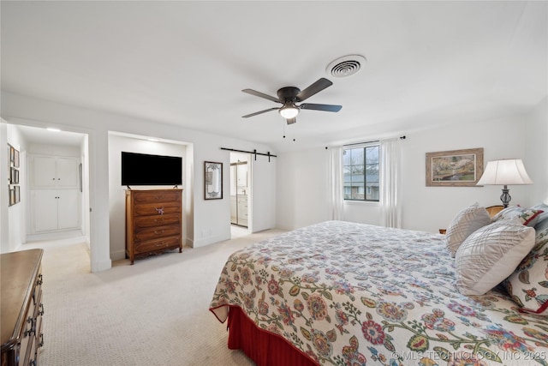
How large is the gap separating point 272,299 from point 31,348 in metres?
1.27

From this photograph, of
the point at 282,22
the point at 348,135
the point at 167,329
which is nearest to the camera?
the point at 282,22

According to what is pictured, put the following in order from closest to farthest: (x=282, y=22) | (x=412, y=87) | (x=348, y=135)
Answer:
1. (x=282, y=22)
2. (x=412, y=87)
3. (x=348, y=135)

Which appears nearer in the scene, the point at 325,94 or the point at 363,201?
the point at 325,94

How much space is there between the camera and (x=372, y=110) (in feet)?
10.1

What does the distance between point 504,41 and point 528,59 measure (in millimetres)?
394

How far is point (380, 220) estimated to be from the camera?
4.16m

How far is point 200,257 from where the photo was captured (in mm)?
3652

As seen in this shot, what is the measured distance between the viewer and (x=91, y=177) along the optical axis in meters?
3.05

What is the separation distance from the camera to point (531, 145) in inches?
105

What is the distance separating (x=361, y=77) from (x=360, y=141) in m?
2.44

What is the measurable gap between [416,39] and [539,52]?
1.01m

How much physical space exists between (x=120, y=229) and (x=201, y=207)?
56.2 inches

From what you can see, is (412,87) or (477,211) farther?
(412,87)

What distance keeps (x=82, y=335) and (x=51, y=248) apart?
3.65 metres

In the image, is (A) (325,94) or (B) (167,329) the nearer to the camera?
(B) (167,329)

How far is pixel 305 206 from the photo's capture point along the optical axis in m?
5.39

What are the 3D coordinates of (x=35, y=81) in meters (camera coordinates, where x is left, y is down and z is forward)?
(2.52, -1.08, 2.18)

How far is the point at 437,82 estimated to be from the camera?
7.37ft

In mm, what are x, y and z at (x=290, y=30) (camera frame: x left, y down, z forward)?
(-121, -1101, 1488)

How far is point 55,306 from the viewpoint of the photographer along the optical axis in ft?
7.18

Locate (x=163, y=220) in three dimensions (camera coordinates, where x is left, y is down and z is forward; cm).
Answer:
(199, 68, 370)

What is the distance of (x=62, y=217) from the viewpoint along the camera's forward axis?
17.1 feet
